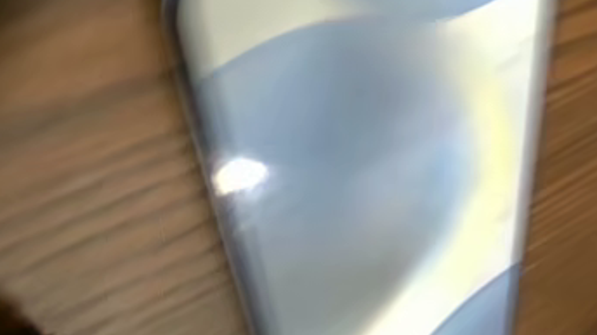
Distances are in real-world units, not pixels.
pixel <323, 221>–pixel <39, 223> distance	5.5 cm
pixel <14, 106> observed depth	8.0 cm
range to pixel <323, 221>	12.0 cm
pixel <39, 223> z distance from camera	9.0 cm
